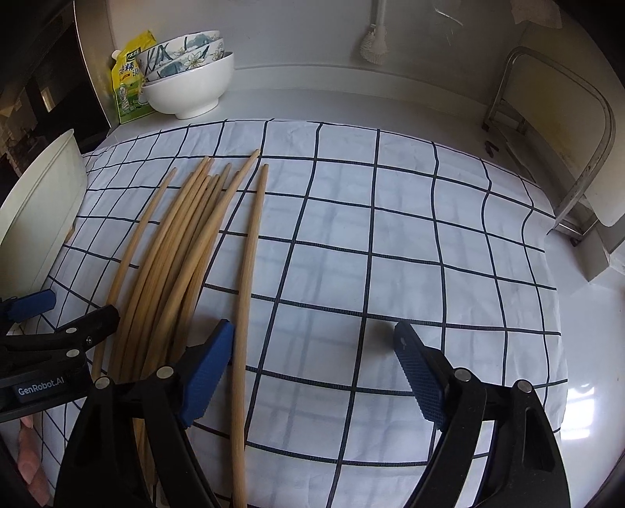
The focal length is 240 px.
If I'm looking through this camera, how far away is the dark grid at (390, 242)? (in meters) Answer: 0.145 metres.
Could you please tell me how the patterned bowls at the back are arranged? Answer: Stacked in a white bowl
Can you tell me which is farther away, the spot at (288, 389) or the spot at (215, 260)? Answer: The spot at (215, 260).
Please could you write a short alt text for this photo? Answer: A robot gripper reaches over a kitchen counter with wooden sticks lying on a checked cloth.
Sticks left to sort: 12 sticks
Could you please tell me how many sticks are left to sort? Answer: 12 sticks
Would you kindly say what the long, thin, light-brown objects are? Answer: They are wooden sticks that look like chopsticks or dowels.
